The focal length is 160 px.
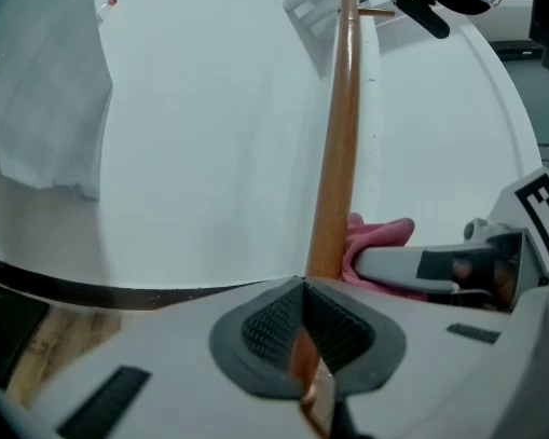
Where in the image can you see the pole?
(337, 141)

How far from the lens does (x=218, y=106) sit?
0.482m

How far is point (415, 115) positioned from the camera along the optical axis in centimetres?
39.3

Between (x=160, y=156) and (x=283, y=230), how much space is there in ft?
1.812

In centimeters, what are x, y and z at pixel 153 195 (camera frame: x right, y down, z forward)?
(-35.3, -6.0, 42.8)

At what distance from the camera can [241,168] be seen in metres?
0.581

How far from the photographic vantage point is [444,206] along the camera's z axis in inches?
13.61

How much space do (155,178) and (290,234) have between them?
588 millimetres

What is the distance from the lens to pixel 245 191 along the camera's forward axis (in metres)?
0.609

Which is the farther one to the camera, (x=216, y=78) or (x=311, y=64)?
(x=311, y=64)

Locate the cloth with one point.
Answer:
(375, 236)

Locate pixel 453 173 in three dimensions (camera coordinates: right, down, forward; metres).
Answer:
(0.578, -0.139, 0.321)

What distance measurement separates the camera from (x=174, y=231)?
0.483m

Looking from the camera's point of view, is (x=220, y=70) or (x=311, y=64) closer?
(x=220, y=70)

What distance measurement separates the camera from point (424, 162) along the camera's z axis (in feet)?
1.270

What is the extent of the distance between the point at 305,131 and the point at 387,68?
1.717 feet

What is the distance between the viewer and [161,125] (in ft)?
1.298

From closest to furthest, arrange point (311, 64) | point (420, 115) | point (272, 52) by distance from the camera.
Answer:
1. point (420, 115)
2. point (272, 52)
3. point (311, 64)

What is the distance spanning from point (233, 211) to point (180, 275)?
0.926 ft
